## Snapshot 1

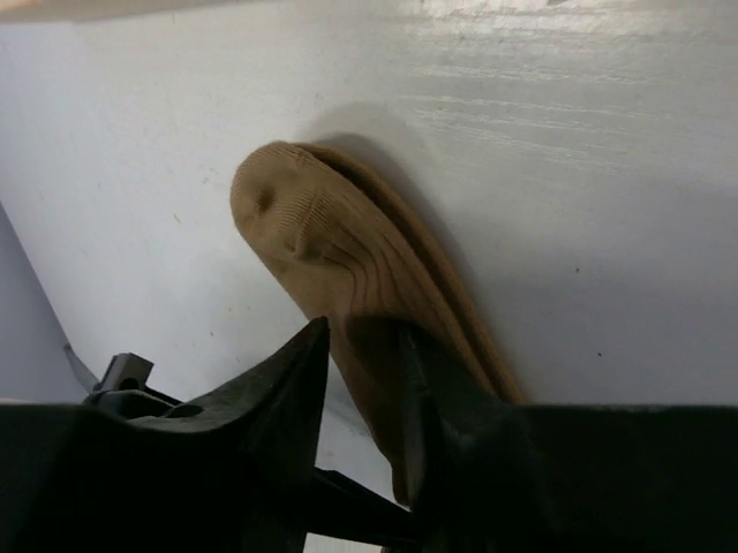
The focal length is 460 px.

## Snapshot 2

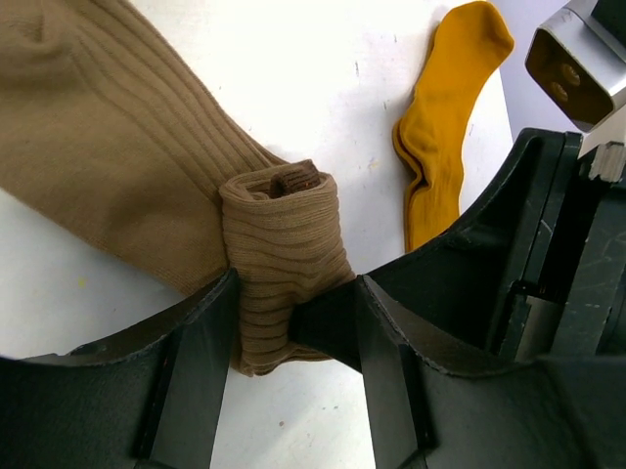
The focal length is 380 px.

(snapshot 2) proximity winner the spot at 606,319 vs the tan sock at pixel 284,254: spot at 606,319
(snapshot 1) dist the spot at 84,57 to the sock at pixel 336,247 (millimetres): 199
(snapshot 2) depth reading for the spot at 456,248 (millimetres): 130
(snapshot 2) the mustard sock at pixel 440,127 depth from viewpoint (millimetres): 309
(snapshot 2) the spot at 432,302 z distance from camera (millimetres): 136
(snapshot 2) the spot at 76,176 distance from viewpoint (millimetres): 125
